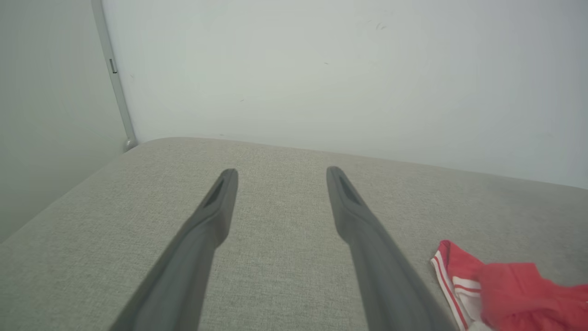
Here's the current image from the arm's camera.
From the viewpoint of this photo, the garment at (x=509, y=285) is 18 centimeters away.
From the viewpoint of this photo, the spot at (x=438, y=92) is 56 centimeters away.
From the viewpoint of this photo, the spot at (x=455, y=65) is 53 centimeters away.
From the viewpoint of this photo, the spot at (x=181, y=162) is 39 centimeters away.
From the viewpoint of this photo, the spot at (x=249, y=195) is 32 centimeters away.
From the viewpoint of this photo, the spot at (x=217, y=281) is 21 centimeters away.
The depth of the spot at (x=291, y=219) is 29 centimeters.
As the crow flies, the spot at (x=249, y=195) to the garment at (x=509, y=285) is 29 centimeters.
